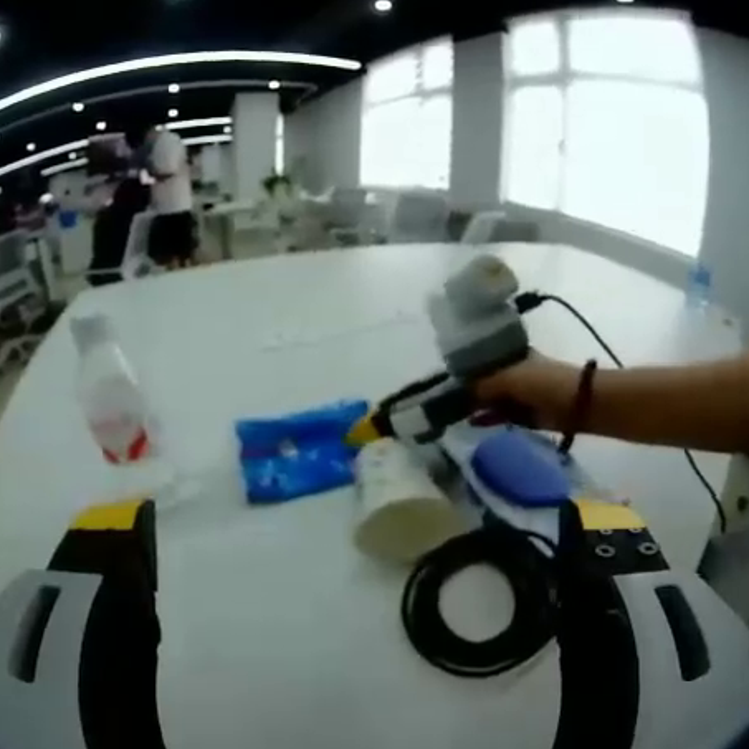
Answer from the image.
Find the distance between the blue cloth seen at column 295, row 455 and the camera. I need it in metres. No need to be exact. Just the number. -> 0.30
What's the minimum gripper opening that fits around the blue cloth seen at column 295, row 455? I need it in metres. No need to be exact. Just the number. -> 0.10
